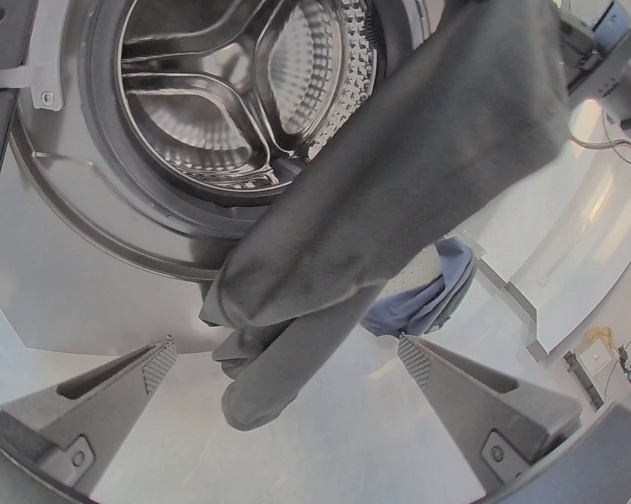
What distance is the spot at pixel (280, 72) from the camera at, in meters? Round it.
0.39
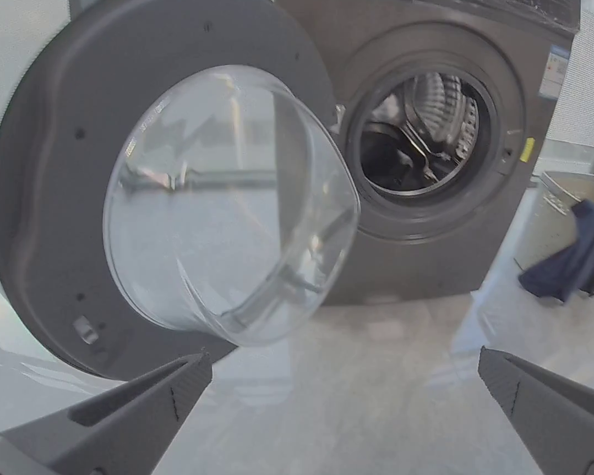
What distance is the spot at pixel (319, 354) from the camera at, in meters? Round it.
0.67
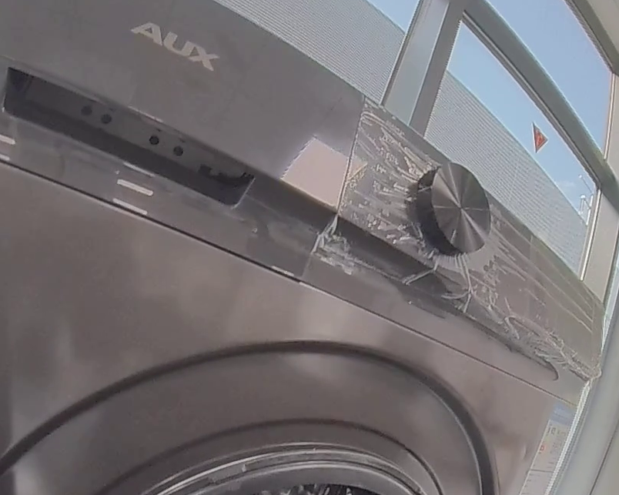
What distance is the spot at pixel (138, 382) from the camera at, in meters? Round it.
0.18
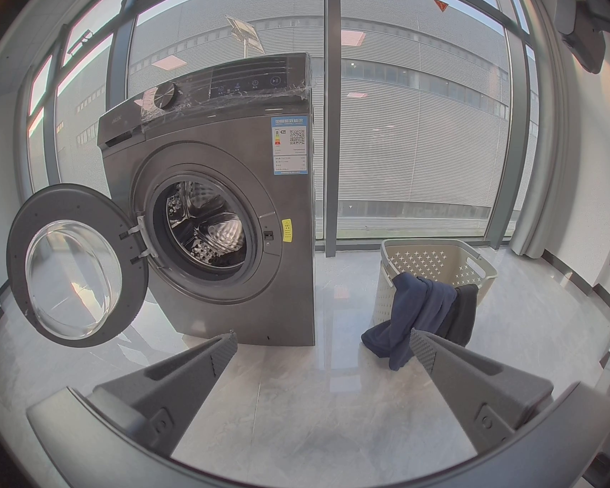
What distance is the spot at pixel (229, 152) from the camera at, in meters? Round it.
0.33
